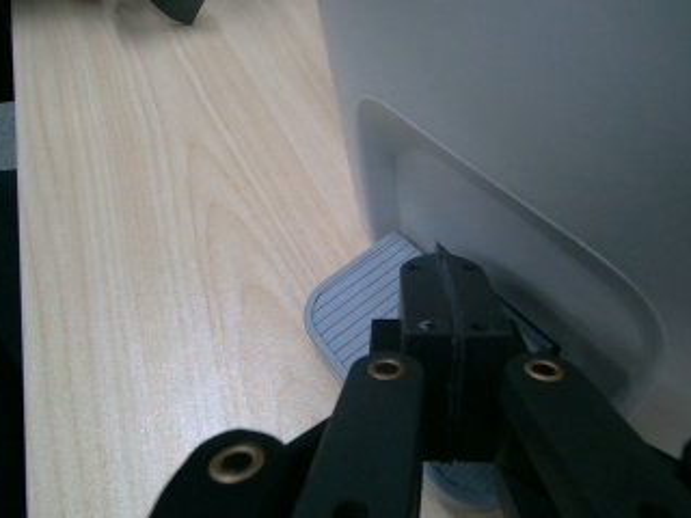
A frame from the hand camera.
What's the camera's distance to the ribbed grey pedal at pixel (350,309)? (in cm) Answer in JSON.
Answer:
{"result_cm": 10.7}
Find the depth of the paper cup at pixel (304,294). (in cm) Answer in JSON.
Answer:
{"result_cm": null}
